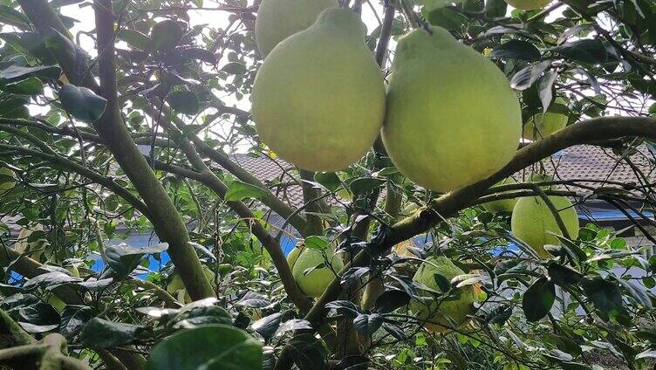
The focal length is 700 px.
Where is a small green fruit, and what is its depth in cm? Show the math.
Location: (448, 113)
Edges: (422, 30), (471, 182)
Apparent size = sqrt((471 - 422)**2 + (182 - 30)**2) = 160 px
Physical size ~ 19.4 cm
Depth = focal length * physical size / apparent size = 700 * 19.4 / 160 = 84.9 cm
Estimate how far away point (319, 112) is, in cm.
82.6
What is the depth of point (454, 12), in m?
0.989
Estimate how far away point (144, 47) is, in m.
1.153
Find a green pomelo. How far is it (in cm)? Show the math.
Location: (320, 95)
Edges: (304, 168), (338, 8)
Apparent size = sqrt((338 - 304)**2 + (168 - 8)**2) = 164 px
Physical size ~ 19.8 cm
Depth = focal length * physical size / apparent size = 700 * 19.8 / 164 = 84.5 cm
